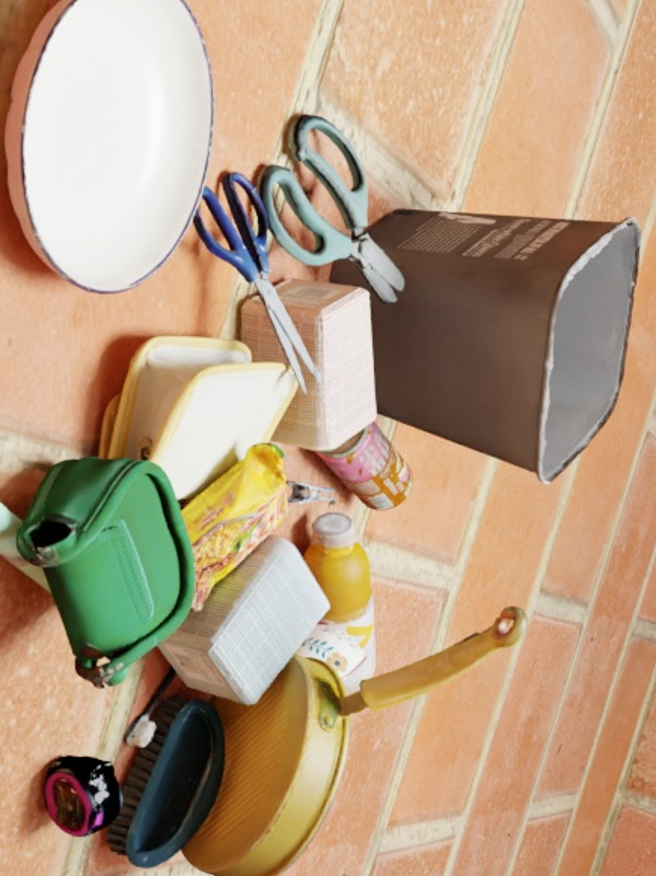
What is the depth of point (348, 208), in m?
1.091
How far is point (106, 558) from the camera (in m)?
0.874
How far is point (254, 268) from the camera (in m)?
0.995
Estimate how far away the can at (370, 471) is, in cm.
127.5
